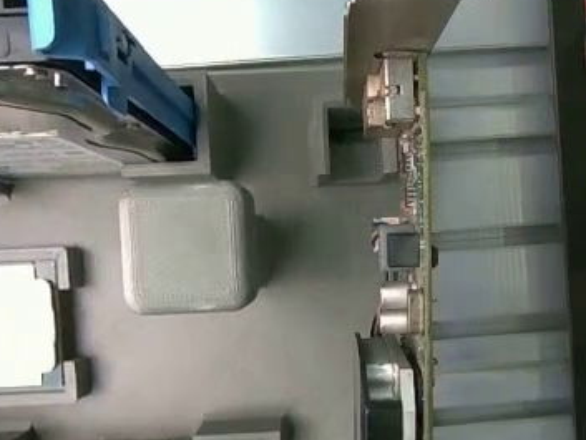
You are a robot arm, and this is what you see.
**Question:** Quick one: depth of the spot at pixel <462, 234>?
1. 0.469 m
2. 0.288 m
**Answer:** 2. 0.288 m

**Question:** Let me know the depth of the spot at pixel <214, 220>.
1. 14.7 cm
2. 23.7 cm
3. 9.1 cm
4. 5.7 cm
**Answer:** 1. 14.7 cm

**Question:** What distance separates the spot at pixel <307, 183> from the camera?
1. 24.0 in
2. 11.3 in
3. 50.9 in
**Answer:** 2. 11.3 in

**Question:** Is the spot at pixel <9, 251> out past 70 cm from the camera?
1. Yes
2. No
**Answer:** 2. No

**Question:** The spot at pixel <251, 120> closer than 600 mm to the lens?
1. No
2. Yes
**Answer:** 2. Yes

